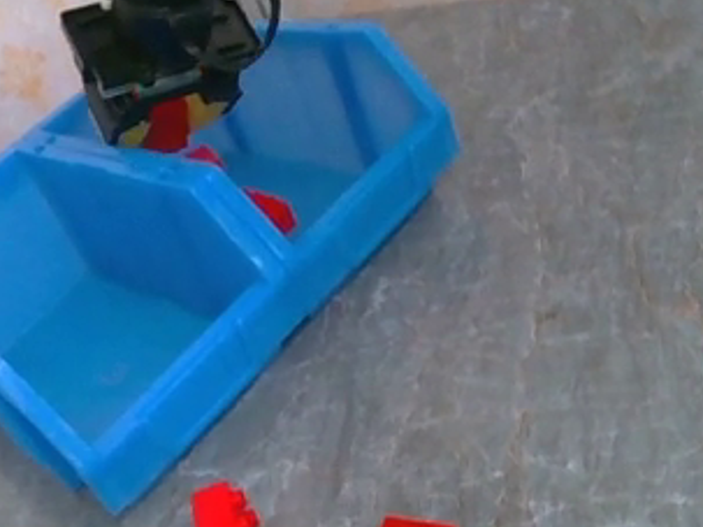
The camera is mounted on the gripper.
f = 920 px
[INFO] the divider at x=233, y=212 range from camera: 48.0 centimeters.
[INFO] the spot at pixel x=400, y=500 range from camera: 42.2 centimeters.
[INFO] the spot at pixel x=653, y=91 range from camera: 61.1 centimeters.
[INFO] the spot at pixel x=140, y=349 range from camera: 56.5 centimeters.
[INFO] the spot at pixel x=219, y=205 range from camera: 47.8 centimeters.
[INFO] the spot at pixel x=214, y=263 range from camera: 51.0 centimeters.
